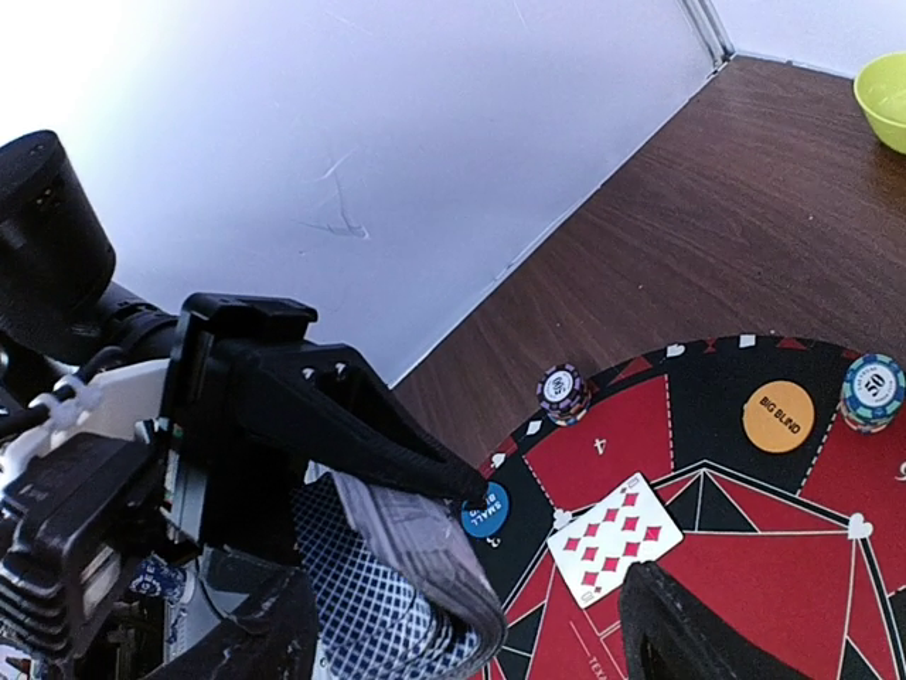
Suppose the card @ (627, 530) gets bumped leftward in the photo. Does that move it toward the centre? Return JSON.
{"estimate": "yes"}
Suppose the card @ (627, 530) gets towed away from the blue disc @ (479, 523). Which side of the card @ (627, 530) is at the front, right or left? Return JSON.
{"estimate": "right"}
